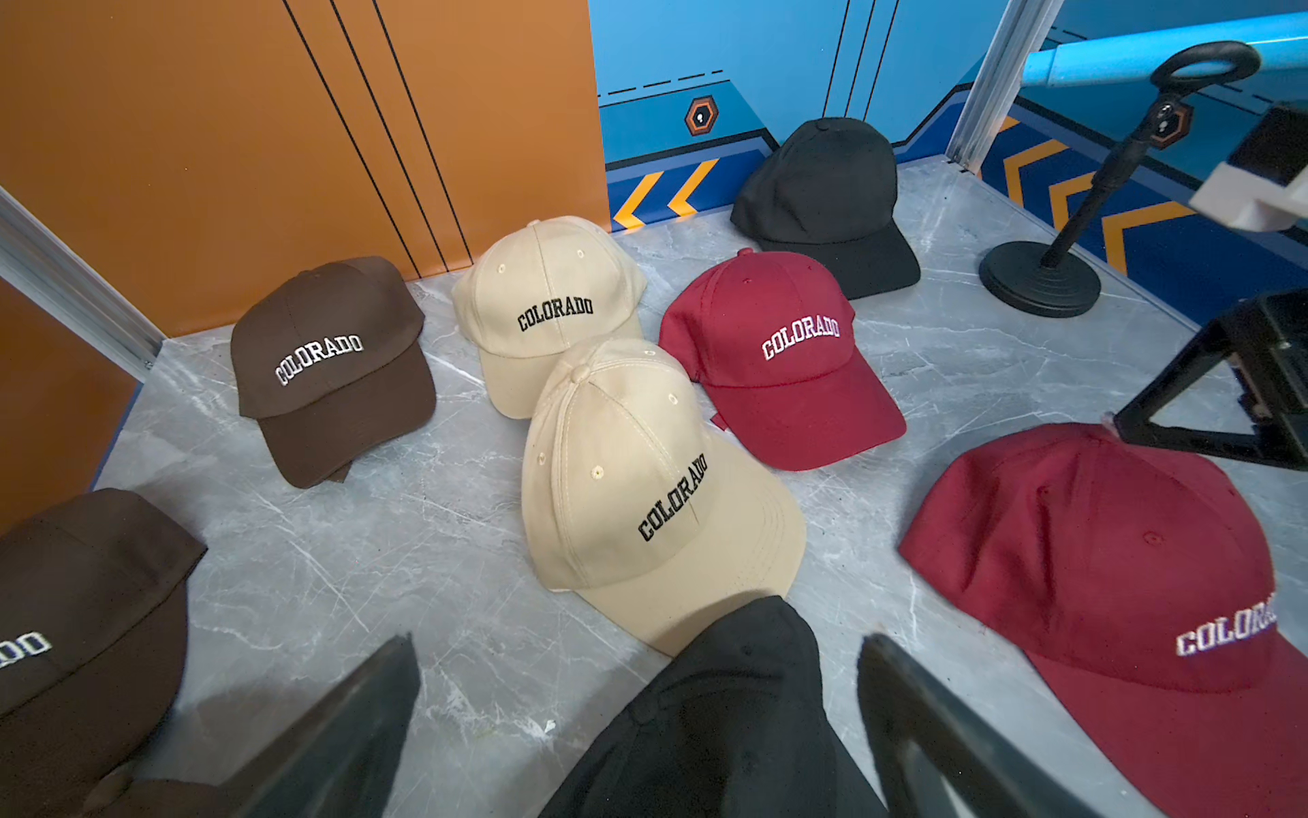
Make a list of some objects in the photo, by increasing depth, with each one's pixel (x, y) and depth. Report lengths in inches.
1. beige cap: [633, 504]; 12.7 in
2. blue tube: [1095, 50]; 15.5 in
3. dark red cap: [768, 337]; 16.1 in
4. dark brown cap: [331, 367]; 17.1 in
5. beige cap: [545, 288]; 17.9 in
6. black round-base stand: [1013, 272]; 20.6 in

